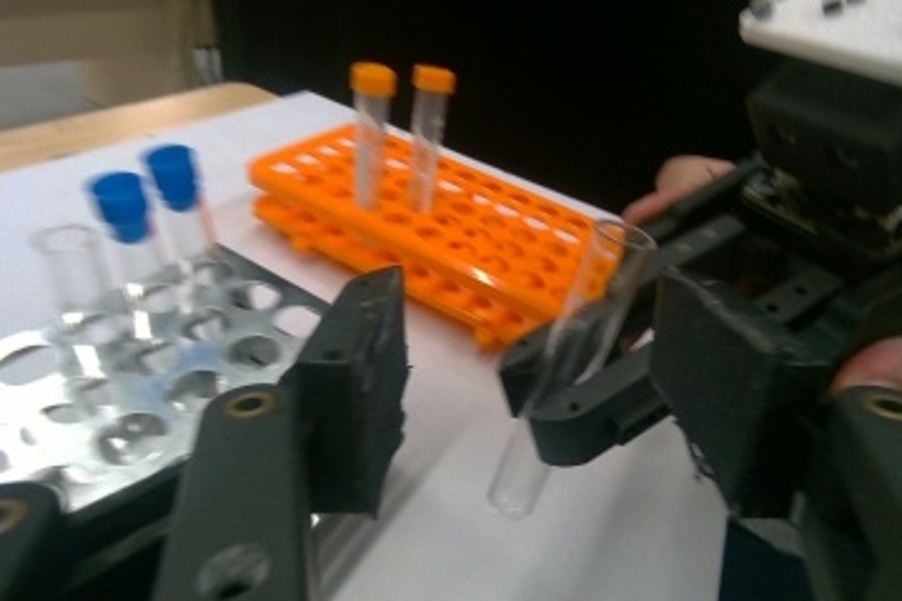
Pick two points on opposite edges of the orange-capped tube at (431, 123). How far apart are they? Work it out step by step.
Real size ≈ 8.4 cm
Edge pixels: (427, 211), (435, 69)
Apparent size = √((435 - 427)² + (211 - 69)²) = 142 px
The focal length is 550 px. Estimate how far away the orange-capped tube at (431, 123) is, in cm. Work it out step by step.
Distance = focal length × real size / apparent size = 550 × 8.4 / 142 = 32.5 cm
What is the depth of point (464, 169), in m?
0.411
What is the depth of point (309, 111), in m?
0.554
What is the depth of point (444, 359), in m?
0.318
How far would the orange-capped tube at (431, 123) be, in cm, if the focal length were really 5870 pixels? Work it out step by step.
Distance = focal length × real size / apparent size = 5870 × 8.4 / 142 = 347.2 cm
